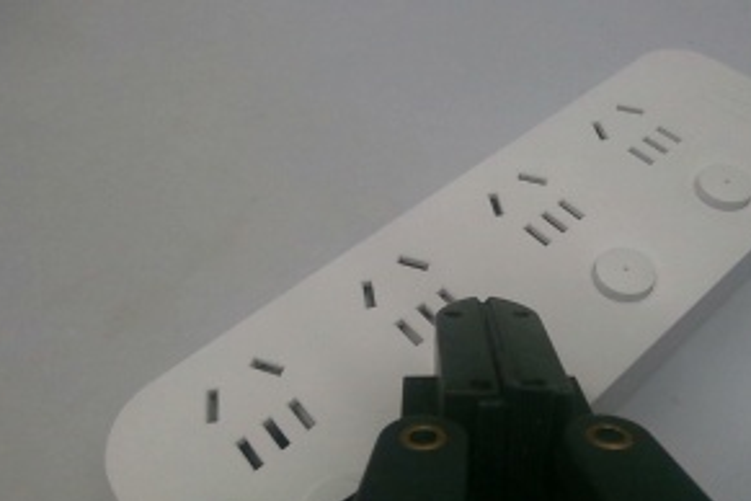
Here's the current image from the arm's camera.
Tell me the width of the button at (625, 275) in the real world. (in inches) 0.6 in.
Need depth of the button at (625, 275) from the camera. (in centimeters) 13.2 cm.
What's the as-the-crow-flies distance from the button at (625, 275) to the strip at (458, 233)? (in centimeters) 4.2 cm.
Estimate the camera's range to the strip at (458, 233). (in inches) 5.6 in.
